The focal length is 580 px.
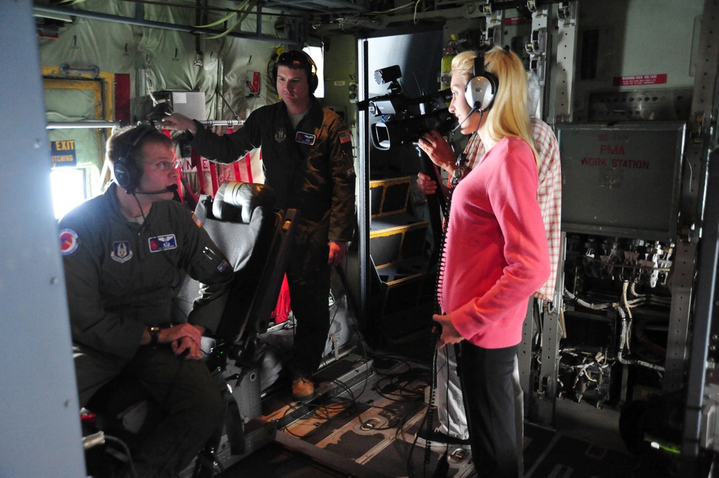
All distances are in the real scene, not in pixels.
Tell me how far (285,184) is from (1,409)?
2608 mm

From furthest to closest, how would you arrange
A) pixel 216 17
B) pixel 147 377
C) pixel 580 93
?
1. pixel 216 17
2. pixel 580 93
3. pixel 147 377

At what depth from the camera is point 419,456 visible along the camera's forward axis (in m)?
2.94

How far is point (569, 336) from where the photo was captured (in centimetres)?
336

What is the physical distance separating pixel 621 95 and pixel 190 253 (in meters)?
2.29

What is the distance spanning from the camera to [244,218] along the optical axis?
2.65 metres

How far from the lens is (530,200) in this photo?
1705mm

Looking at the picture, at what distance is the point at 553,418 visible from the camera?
3199 millimetres

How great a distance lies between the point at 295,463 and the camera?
2.81m

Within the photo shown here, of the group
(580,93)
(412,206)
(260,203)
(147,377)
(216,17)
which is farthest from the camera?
(412,206)

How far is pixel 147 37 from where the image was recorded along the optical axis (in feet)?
11.9

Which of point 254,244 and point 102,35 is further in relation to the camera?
point 102,35

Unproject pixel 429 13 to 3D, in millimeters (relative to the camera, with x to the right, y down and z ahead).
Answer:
(466, -1500, 3840)

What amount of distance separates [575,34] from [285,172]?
173 cm

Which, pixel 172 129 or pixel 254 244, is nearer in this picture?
pixel 254 244

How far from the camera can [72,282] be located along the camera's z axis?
2104 mm

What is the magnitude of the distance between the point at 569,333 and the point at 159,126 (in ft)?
8.81

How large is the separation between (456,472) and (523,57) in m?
2.16

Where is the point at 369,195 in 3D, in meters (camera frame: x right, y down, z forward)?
(0.07, -0.32, 4.21)

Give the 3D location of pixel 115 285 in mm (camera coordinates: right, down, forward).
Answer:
(-961, 181, 2273)

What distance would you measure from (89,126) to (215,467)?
1989mm

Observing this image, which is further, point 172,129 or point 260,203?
point 172,129

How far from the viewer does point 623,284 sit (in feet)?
10.4
